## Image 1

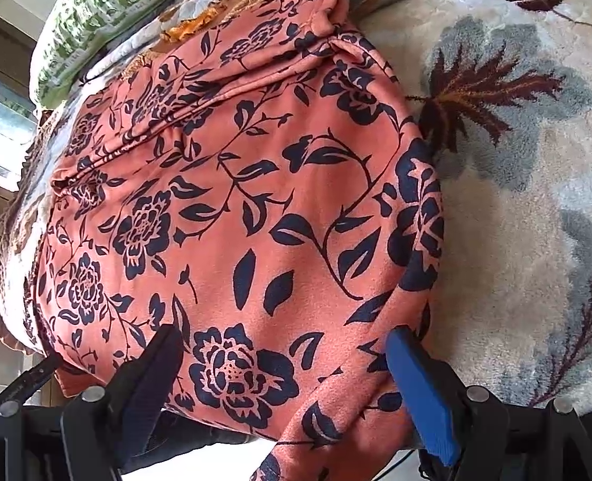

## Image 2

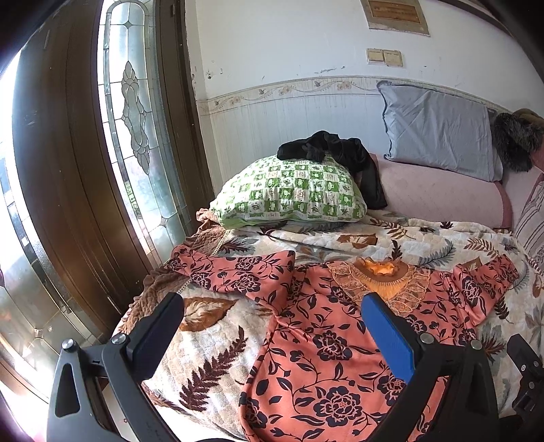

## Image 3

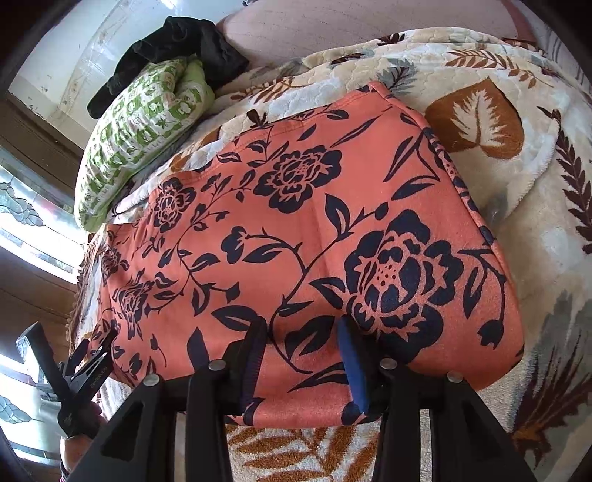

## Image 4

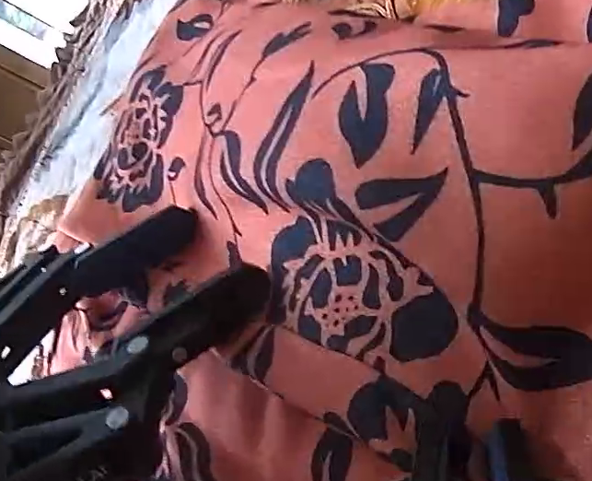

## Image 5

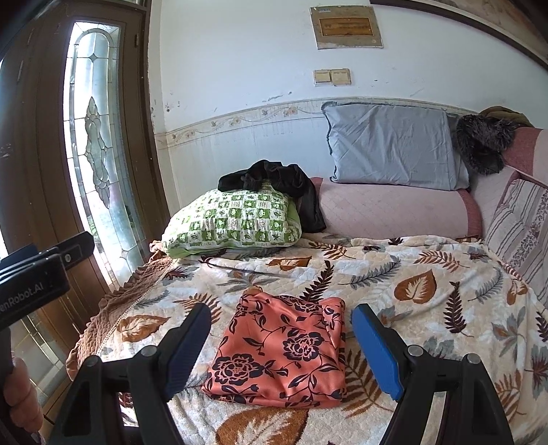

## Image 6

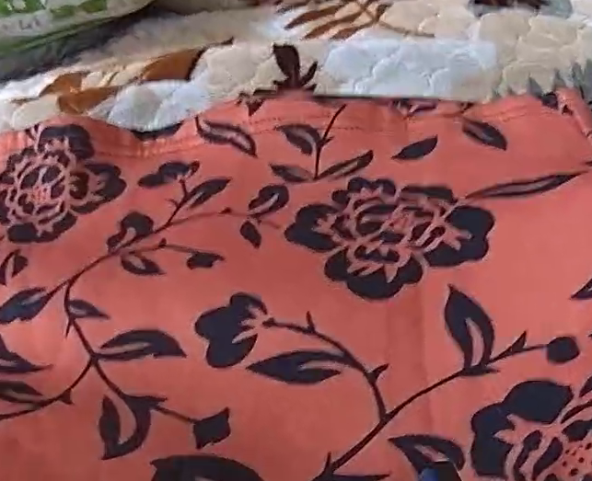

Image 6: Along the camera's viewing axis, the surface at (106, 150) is 27.8 cm out.
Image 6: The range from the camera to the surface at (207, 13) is 45.2 cm.
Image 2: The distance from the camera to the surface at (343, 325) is 35.9 cm.
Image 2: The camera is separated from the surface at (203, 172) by 117.6 cm.
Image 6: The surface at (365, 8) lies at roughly 40.1 cm from the camera.
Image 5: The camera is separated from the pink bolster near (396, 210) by 74.4 cm.
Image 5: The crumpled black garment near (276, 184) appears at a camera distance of 87.3 cm.
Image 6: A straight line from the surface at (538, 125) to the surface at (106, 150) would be 21.4 cm long.
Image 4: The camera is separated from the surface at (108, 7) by 60.0 cm.
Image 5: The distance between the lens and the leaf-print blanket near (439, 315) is 39.2 cm.
